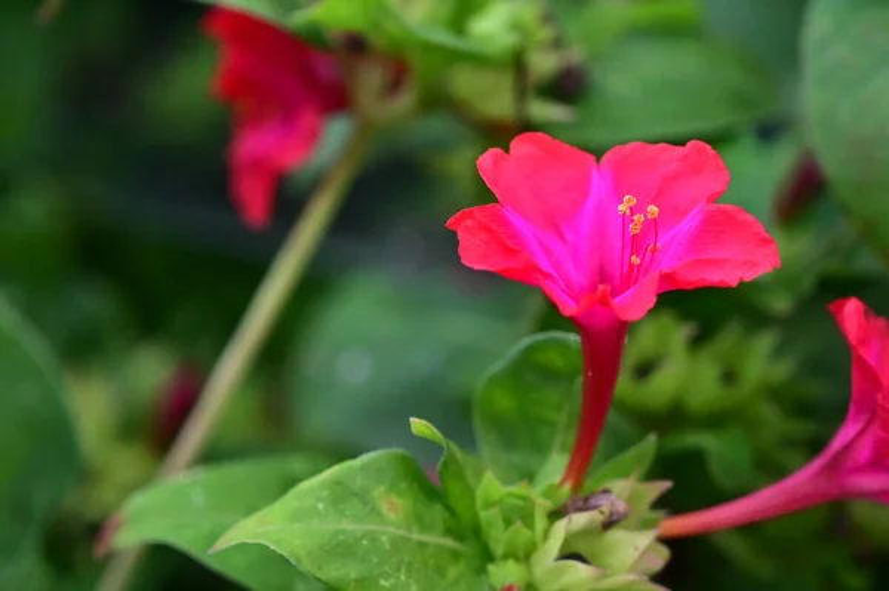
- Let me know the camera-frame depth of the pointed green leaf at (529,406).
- about 17.6 centimeters
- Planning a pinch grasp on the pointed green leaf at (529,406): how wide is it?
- about 1.0 centimeters
